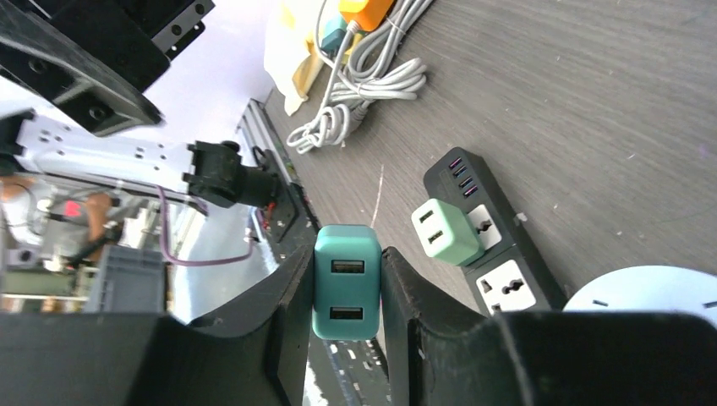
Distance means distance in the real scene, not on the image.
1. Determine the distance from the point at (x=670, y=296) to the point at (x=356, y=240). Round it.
7 in.
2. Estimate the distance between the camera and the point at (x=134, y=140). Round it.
20 in.
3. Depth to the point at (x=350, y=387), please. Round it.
16 in.
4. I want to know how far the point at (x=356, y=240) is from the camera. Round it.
5 in.
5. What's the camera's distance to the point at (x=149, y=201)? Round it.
59 in.
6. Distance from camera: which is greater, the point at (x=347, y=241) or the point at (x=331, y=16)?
The point at (x=331, y=16).
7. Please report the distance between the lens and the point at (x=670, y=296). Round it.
7 in.
